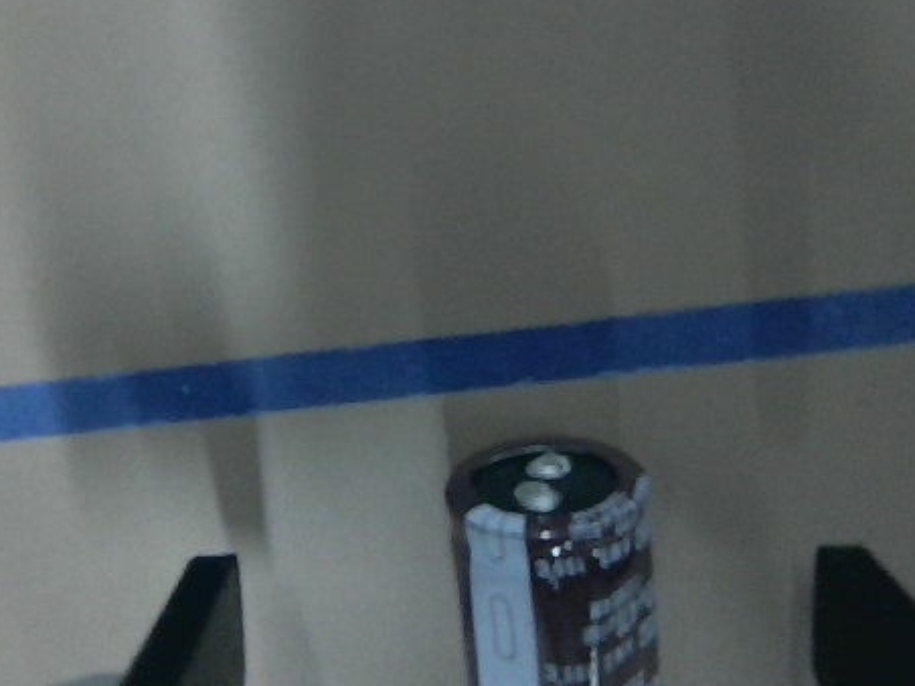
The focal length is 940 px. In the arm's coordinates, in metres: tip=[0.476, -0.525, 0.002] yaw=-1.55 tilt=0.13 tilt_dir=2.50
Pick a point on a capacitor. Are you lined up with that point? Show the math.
Capacitor: at (559, 589)
Going straight down, the gripper lands at: (519, 572)
Gap right in the image ≈ 0.007 m
Gap up in the image ≈ 0.000 m
Image right, in the arm's axes = (cos(yaw), sin(yaw)) = (cos(-1.55), sin(-1.55)) = (0.021, -1.000)
Image up, in the arm's axes = (-sin(yaw), cos(yaw)) = (1.000, 0.021)
Move = gap right × image right + gap up × image up = 0.007 × (0.021, -1.000) + 0.000 × (1.000, 0.021) = (0.000, -0.007) m
New position = tip + move = (0.476, -0.525) + (0.000, -0.007) = (0.476, -0.532) m
Length of the move = √(0.000² + (-0.007)²) = 0.007 m
Lined up (within 0.02 m)? 0.007 < 0.02, so yes
